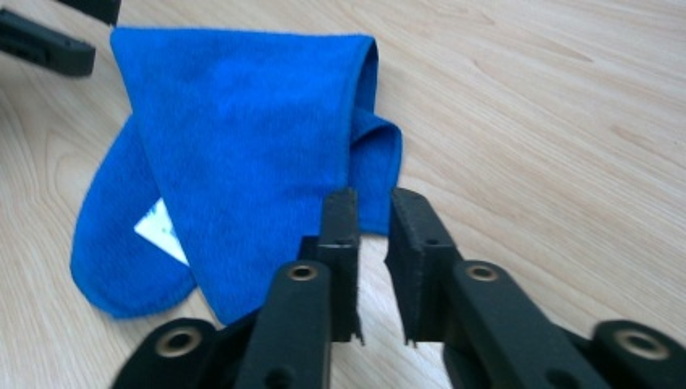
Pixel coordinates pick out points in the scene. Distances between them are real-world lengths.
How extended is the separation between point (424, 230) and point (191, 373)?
0.06 m

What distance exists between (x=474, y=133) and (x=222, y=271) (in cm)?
15.0

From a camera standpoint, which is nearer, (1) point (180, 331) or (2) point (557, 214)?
(1) point (180, 331)

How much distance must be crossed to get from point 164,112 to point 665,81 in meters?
0.30

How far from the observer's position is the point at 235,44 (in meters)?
0.21

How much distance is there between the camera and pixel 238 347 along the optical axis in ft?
0.20

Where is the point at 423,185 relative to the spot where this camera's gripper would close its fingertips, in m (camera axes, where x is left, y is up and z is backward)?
(-0.032, 0.011, -0.066)

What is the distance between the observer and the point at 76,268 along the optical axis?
0.15 meters

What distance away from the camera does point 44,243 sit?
6.75 inches

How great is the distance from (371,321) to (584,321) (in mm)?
83

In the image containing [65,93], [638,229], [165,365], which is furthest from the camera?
[65,93]

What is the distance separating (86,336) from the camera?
14.4 centimetres

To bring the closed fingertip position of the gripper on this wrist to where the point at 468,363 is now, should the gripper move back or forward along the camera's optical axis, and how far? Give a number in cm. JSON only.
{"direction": "back", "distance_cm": 5.0}

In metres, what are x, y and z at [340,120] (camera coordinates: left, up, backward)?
(0.001, 0.032, -0.156)

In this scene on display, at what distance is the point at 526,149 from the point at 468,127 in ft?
0.11

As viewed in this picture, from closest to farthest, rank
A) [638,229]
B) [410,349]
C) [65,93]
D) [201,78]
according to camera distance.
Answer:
[410,349] < [638,229] < [201,78] < [65,93]

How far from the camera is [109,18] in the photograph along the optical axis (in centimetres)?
23.0

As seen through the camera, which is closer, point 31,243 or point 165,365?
point 165,365

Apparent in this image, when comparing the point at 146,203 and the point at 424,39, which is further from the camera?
the point at 424,39

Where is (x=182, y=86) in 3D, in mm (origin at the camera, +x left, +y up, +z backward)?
(91, 61, -199)

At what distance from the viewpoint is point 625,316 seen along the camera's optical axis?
136 millimetres

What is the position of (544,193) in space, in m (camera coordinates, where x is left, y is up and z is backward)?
(-0.099, 0.000, -0.172)

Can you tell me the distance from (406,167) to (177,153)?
0.393 ft

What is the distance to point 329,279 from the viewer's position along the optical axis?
66 millimetres

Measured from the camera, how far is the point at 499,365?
0.05m

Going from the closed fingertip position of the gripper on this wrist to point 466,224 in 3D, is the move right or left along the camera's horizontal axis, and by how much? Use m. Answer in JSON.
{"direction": "right", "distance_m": 0.049}

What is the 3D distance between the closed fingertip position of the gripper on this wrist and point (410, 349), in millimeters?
60
